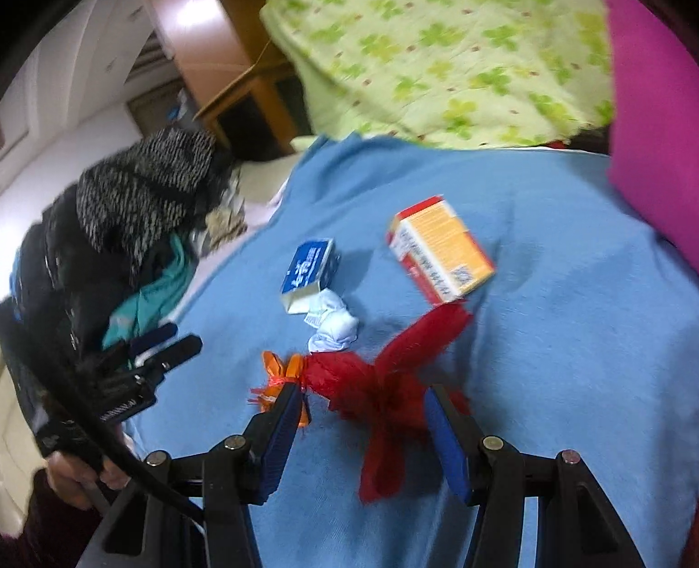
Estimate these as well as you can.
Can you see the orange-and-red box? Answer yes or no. Yes
